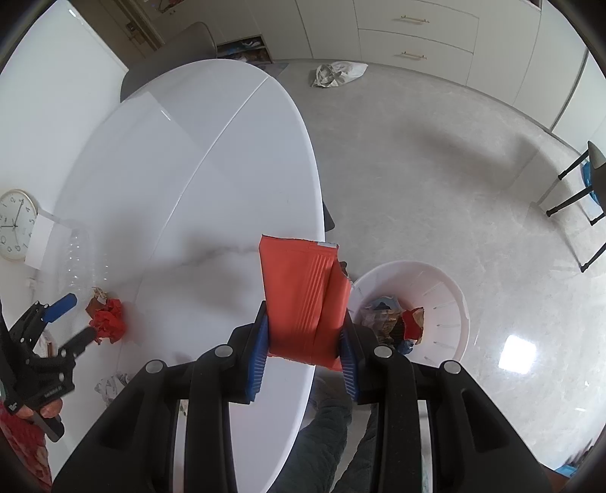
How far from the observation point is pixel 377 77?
1225 mm

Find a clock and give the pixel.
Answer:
(15,224)

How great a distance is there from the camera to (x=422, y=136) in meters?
1.02

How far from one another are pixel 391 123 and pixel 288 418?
1355mm

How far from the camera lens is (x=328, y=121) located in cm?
118.9

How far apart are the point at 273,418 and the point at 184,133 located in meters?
0.39

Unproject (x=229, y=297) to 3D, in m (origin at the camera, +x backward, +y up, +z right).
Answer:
(-0.204, -0.042, -0.065)

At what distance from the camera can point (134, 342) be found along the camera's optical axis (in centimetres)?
21.7

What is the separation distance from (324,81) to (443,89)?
82.9 cm

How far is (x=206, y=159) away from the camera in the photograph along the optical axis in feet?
0.88

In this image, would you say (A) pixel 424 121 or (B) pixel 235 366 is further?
(A) pixel 424 121

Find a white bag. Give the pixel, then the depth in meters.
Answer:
(337, 74), 1.227 meters

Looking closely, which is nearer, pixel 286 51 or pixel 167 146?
pixel 167 146

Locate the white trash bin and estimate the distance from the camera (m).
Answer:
[447,296], 0.378 m

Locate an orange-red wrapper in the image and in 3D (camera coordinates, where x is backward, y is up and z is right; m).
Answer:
(303, 292), at (-0.099, -0.018, 0.001)

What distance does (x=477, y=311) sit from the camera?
0.74 meters

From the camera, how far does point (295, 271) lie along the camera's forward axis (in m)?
0.10

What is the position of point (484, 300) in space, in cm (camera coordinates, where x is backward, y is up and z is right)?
(-74.1, -20.9, 76.8)

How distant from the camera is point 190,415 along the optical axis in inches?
1.71

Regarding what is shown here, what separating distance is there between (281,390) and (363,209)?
0.92m

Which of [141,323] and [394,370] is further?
[141,323]
